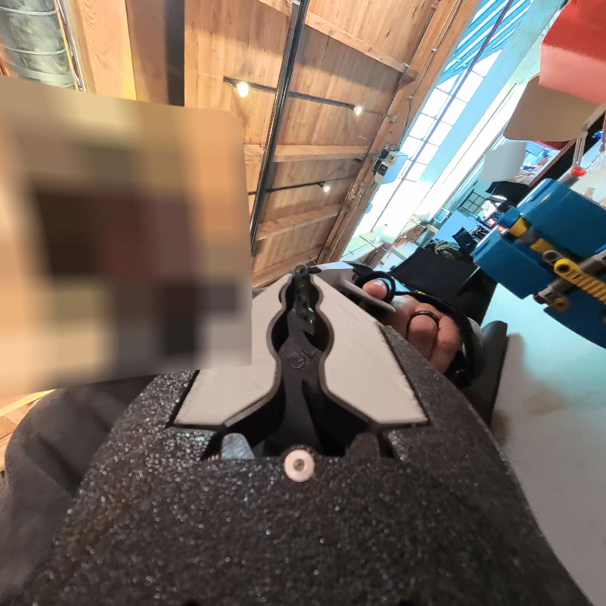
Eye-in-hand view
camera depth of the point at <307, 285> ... 15.2 cm
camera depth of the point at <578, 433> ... 15.9 cm
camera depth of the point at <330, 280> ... 18.1 cm
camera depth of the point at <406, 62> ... 406.4 cm
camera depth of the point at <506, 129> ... 98.4 cm
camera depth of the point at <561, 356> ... 22.8 cm
